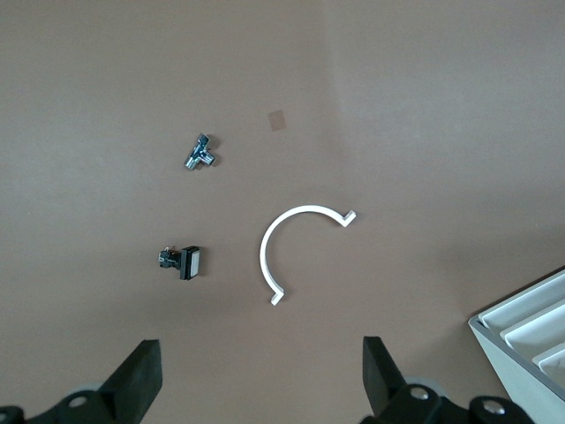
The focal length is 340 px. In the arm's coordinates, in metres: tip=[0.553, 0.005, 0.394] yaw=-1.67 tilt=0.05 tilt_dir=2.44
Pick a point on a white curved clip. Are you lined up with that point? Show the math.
White curved clip: pixel (346, 220)
Going straight down, the gripper lands at: (285, 223)
Offset right in the picture ≈ 0.097 m
Offset up in the picture ≈ 0.006 m
Picture right, in the arm's axes = (cos(yaw), sin(yaw)) = (cos(-1.67), sin(-1.67)) = (-0.099, -0.995)
Picture up, in the arm's axes = (-sin(yaw), cos(yaw)) = (0.995, -0.099)
Move = offset right · picture right + offset up · picture up = 0.097 · (-0.099, -0.995) + 0.006 · (0.995, -0.099) = (-0.004, -0.097) m
New position = tip + move = (0.553, 0.005) + (-0.004, -0.097) = (0.549, -0.092) m
Distance to move = √((-0.004)² + (-0.097)²) = 0.097 m
Lined up (within 0.02 m)? 0.097 ≥ 0.02, so no
